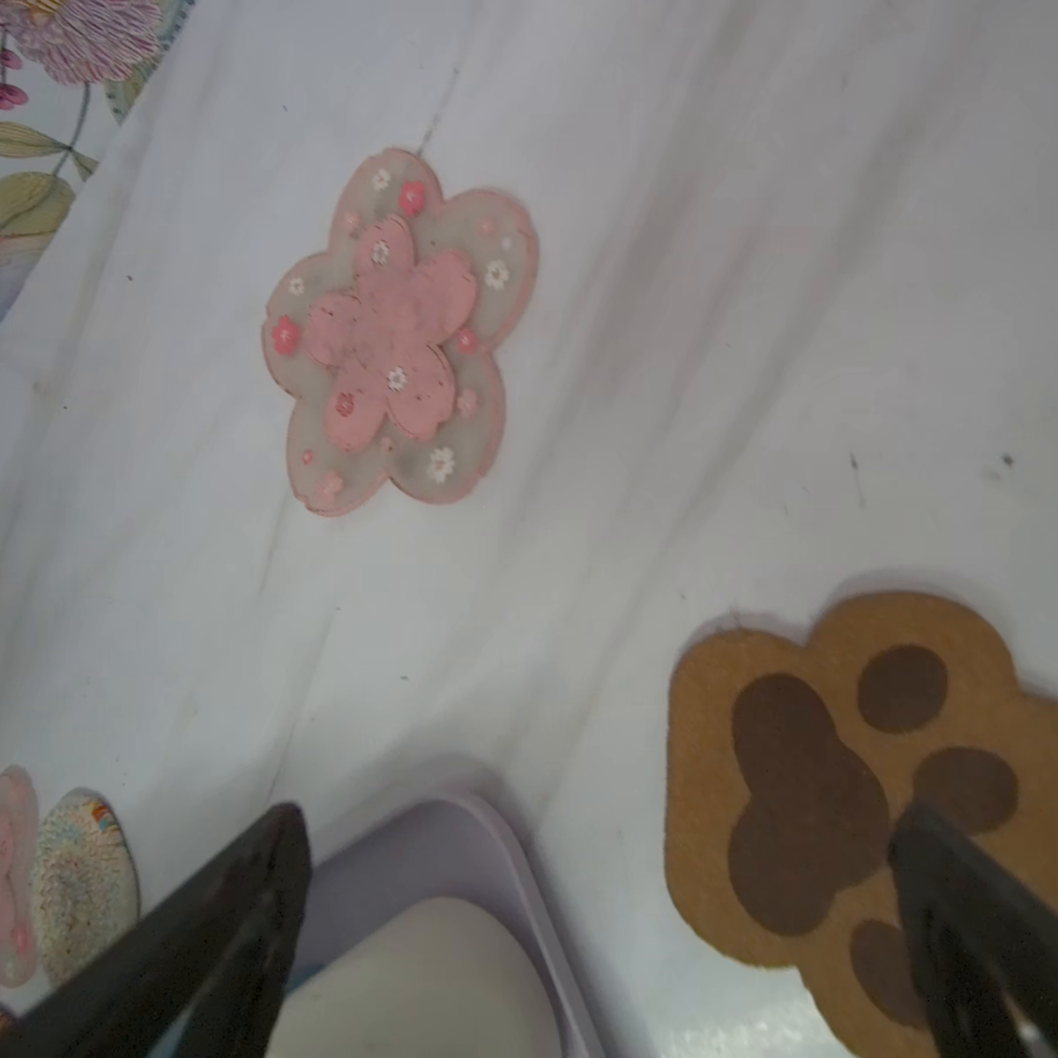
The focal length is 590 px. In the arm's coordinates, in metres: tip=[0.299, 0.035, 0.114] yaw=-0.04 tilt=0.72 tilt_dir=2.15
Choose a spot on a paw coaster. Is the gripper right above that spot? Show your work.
Paw coaster: pixel (859, 721)
Where the gripper would land: (732, 706)
Gap right in the picture ≈ 0.035 m
Gap up in the picture ≈ -0.002 m
Picture right, in the arm's axes = (cos(yaw), sin(yaw)) = (cos(-0.04), sin(-0.04)) = (0.999, -0.040)
Picture up, in the arm's axes = (-sin(yaw), cos(yaw)) = (0.040, 0.999)
Move = gap right * picture right + gap up * picture up = 0.035 * (0.999, -0.040) + (-0.002) * (0.040, 0.999) = (0.035, -0.003) m
Goal = tip + move = (0.299, 0.035) + (0.035, -0.003) = (0.334, 0.032) m
Length of the move = sqrt(0.035^2 + (-0.003)^2) = 0.035 m
Lined up (within 0.02 m)? 0.035 >= 0.02, so no
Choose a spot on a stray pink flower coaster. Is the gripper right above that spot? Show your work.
Stray pink flower coaster: pixel (389, 321)
Where the gripper would land: (732, 706)
Gap right in the picture ≈ -0.147 m
Gap up in the picture ≈ 0.140 m
Picture right, in the arm's axes = (cos(yaw), sin(yaw)) = (cos(-0.04), sin(-0.04)) = (0.999, -0.040)
Picture up, in the arm's axes = (-sin(yaw), cos(yaw)) = (0.040, 0.999)
Move = gap right * picture right + gap up * picture up = -0.147 * (0.999, -0.040) + 0.140 * (0.040, 0.999) = (-0.141, 0.146) m
Goal = tip + move = (0.299, 0.035) + (-0.141, 0.146) = (0.158, 0.181) m
Length of the move = sqrt((-0.141)^2 + 0.146^2) = 0.203 m
Lined up (within 0.02 m)? 0.203 >= 0.02, so no
